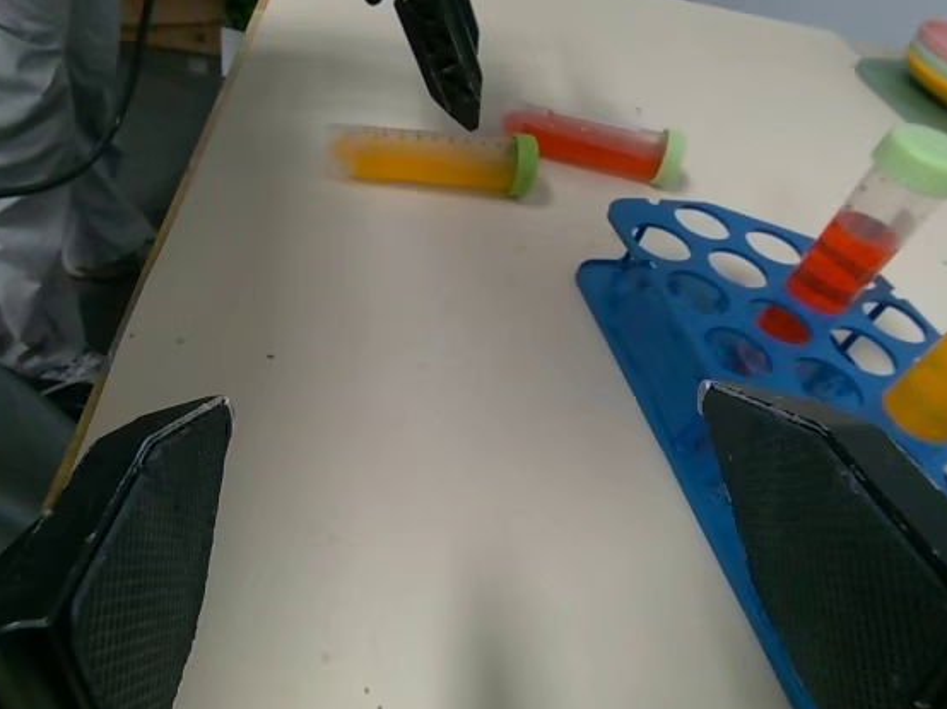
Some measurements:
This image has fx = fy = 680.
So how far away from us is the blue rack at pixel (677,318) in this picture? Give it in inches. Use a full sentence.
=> Seen from the camera, the blue rack at pixel (677,318) lies at a depth of 10.5 inches.
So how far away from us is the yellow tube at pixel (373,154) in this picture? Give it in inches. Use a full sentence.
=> Seen from the camera, the yellow tube at pixel (373,154) lies at a depth of 13.9 inches.
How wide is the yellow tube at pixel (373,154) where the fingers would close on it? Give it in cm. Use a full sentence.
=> The estimated width of the yellow tube at pixel (373,154) is 2.6 centimetres.
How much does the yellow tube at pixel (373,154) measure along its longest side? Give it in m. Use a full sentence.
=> A ruler laid along the yellow tube at pixel (373,154) would read about 0.109 metres.
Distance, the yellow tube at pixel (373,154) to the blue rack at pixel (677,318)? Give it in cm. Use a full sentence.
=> The 3D distance between the yellow tube at pixel (373,154) and the blue rack at pixel (677,318) comes to 17.8 centimetres.
